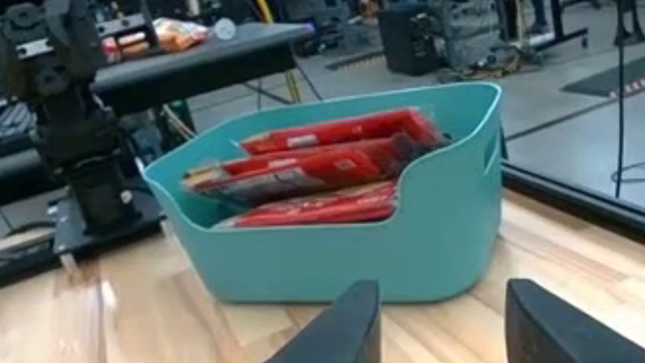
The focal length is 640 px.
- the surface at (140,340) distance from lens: 521 mm
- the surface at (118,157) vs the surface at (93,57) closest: the surface at (93,57)
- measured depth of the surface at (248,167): 530 mm
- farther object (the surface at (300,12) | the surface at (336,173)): the surface at (300,12)
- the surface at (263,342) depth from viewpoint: 471 mm
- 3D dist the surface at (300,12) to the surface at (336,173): 5252 mm
